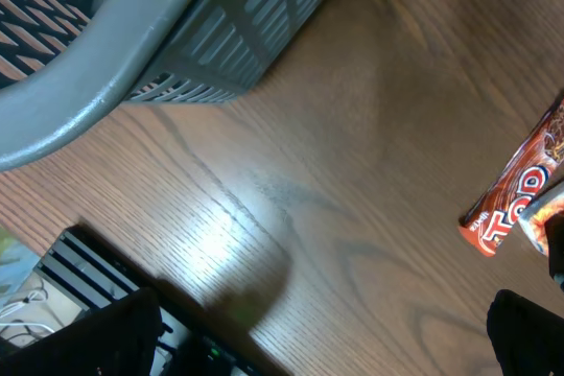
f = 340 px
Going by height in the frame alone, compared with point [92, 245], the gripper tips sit lower.
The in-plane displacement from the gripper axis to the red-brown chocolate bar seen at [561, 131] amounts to 238 millimetres to the right and 24 millimetres down.
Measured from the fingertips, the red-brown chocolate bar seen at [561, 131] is 351 millimetres away.
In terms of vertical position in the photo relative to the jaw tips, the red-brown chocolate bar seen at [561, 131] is further up.
